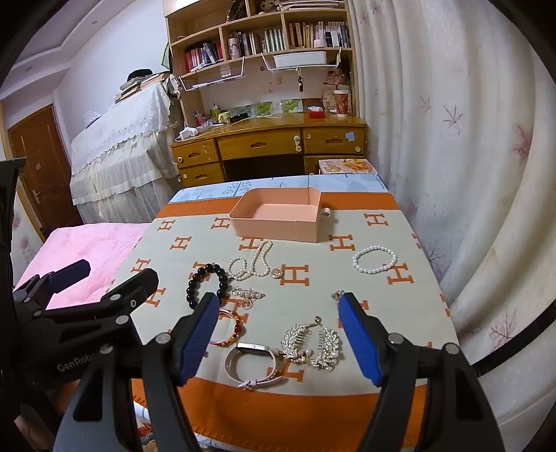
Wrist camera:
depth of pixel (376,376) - 2.5 inches
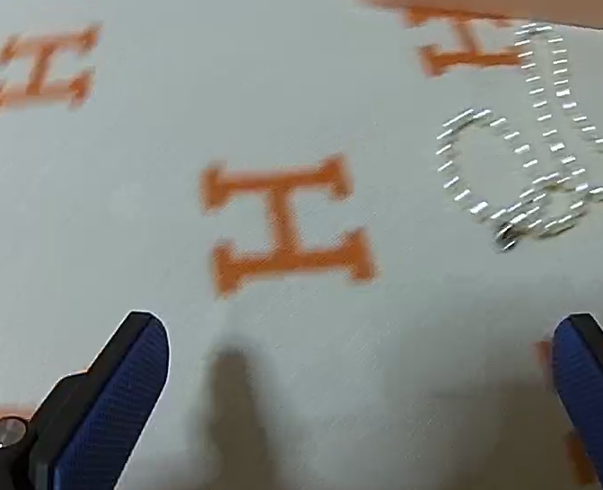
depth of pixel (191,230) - 6.4 inches
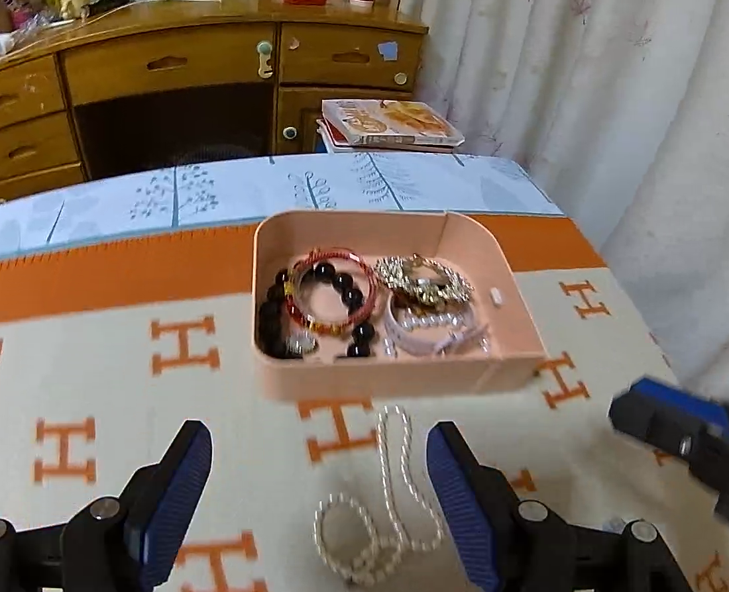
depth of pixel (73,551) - 2.0 inches
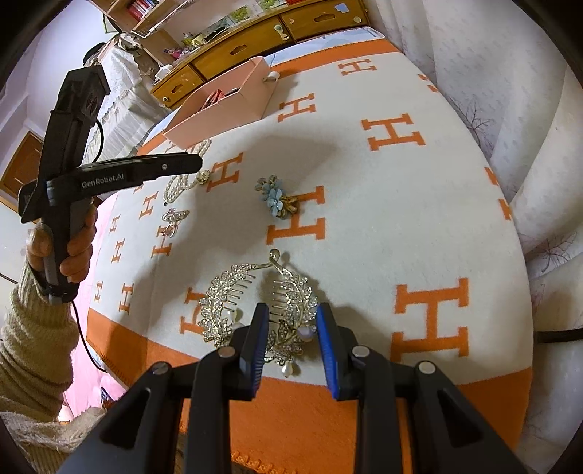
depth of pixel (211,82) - 11.5 inches
